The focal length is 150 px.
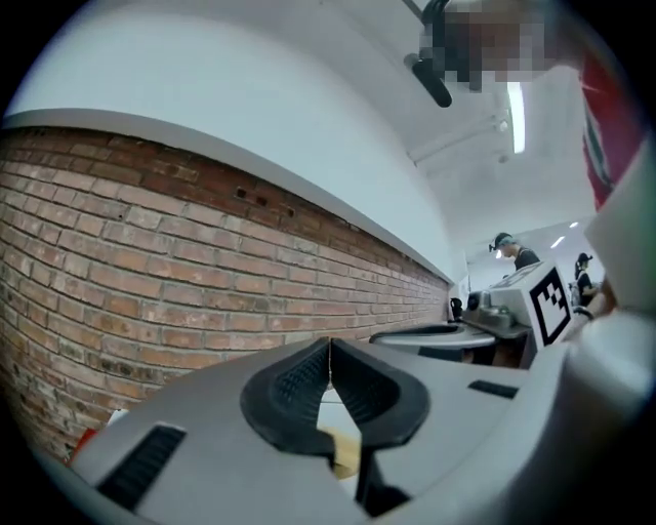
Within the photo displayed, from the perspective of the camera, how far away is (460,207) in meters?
2.60

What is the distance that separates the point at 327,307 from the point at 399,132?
2382mm

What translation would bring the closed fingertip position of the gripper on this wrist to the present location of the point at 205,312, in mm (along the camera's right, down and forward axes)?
(-346, 85, 248)

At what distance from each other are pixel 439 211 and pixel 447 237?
0.50 m

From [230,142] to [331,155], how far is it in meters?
0.41

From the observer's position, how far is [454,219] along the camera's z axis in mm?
2647

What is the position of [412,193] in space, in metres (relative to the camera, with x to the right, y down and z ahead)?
(0.813, -0.661, 1.299)

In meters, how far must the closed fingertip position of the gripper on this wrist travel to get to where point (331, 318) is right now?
0.56

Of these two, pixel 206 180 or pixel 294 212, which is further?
pixel 294 212

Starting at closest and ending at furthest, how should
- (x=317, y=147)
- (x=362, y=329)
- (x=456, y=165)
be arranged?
1. (x=317, y=147)
2. (x=362, y=329)
3. (x=456, y=165)

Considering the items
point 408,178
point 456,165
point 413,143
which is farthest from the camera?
point 456,165

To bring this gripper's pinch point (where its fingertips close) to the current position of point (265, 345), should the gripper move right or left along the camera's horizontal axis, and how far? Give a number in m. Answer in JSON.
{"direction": "left", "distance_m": 0.204}

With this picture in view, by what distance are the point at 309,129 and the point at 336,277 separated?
2.147ft

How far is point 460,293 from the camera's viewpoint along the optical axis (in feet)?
7.75

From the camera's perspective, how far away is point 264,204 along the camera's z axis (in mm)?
526

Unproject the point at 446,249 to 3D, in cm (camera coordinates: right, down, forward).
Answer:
(183.7, -19.9, 204.7)

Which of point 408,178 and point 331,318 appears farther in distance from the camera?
point 408,178

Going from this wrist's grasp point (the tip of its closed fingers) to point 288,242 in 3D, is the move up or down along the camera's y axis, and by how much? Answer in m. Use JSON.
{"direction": "up", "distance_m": 0.128}

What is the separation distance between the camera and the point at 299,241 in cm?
60.0

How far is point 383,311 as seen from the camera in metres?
0.90

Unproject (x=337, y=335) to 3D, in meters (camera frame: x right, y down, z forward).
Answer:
(0.047, 0.320, 0.640)

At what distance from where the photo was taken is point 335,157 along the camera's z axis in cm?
60.8

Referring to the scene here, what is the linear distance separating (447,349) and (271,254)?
20.45 inches

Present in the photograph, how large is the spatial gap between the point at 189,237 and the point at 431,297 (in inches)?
82.00

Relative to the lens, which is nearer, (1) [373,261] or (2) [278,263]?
(2) [278,263]

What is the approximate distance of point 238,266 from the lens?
44.0 cm

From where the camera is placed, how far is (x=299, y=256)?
0.59 meters
